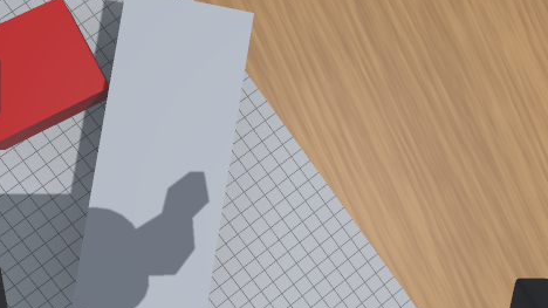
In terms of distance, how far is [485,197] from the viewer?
35.1 centimetres

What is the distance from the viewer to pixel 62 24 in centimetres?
27.7

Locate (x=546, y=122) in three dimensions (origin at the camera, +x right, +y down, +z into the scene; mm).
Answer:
(163, -19, 359)

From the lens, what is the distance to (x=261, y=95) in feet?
1.073

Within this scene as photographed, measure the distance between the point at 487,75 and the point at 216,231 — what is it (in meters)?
0.189

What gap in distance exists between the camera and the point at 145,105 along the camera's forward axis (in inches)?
10.67

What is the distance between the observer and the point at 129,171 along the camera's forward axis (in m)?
0.269

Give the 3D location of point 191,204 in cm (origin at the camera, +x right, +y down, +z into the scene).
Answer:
(-3.8, 2.3, 27.4)

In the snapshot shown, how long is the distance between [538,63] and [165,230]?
24.1cm

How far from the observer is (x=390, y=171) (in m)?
0.341

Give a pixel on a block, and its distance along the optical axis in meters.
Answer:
(163, 159), 0.272 meters

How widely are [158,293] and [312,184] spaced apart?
4.16 inches

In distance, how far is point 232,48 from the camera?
27.9 cm

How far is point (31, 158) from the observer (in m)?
0.305

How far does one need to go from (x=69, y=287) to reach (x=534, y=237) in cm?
26.5
